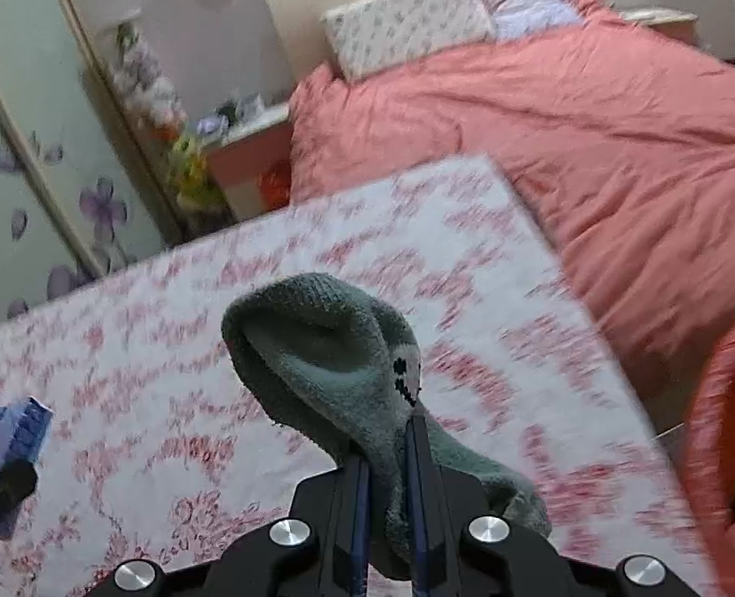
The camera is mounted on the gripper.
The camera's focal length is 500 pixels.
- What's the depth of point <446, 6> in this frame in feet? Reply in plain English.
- Point <446, 6> lies at roughly 6.0 ft from the camera.
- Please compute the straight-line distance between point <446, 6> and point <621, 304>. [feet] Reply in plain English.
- Straight-line distance, point <446, 6> to point <621, 304>: 5.7 ft.
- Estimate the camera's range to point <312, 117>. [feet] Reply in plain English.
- Point <312, 117> appears at a camera distance of 5.4 ft.
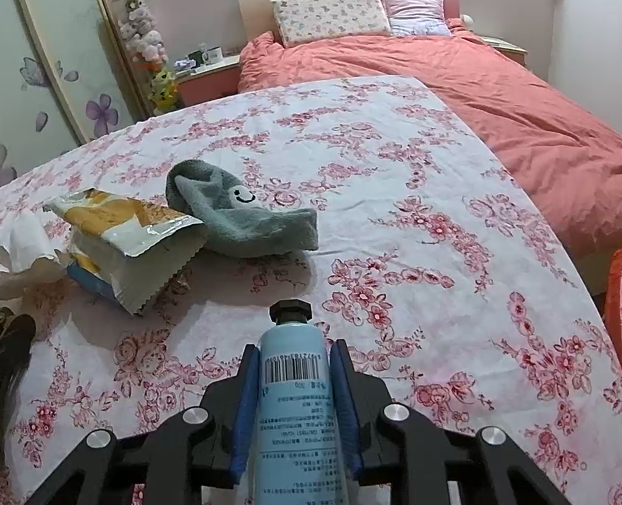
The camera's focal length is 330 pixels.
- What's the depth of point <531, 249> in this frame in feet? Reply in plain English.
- Point <531, 249> lies at roughly 0.5 ft from the camera.
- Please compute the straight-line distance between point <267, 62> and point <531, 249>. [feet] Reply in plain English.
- Straight-line distance, point <267, 62> to point <531, 249>: 5.0 ft.
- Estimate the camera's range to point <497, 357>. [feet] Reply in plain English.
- Point <497, 357> appears at a camera distance of 0.4 ft.
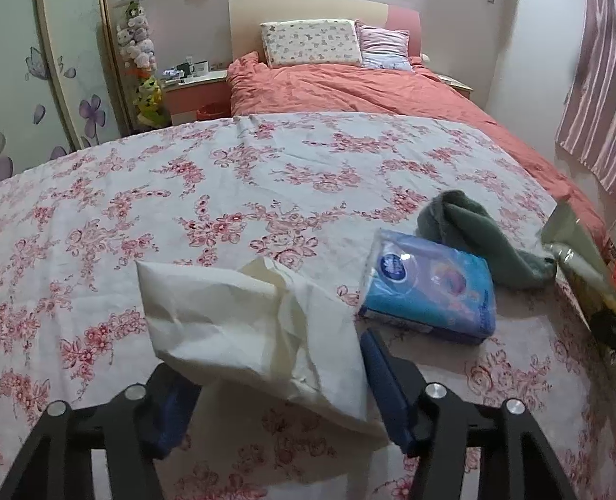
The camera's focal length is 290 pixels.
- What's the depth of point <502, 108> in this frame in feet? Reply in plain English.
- Point <502, 108> lies at roughly 7.3 ft from the camera.
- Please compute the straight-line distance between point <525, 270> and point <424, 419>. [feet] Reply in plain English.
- Straight-line distance, point <525, 270> to point <424, 419>: 0.4 ft.
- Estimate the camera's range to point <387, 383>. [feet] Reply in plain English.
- Point <387, 383> appears at a camera distance of 0.3 ft.
